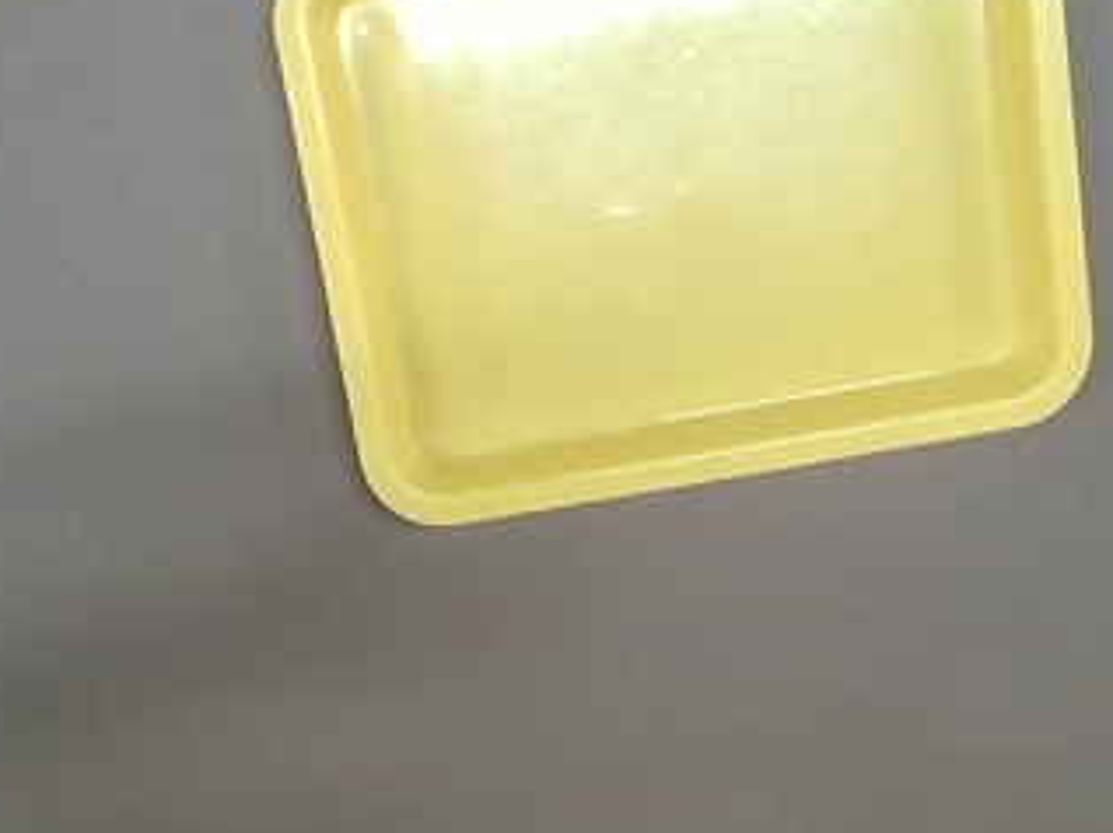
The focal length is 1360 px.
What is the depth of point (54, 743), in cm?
67.4
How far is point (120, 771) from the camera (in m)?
0.676
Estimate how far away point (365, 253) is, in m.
0.608
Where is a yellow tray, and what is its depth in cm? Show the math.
Position in the image: (687, 162)
Edge pixels: (319, 245), (1069, 106)
Size in the image = √((1069 − 319)² + (245 − 106)²) = 763 px
Real size ≈ 33.3 cm
Distance from the camera = focal length × real size / size in the image = 1360 × 33.3 / 763 = 59.4 cm
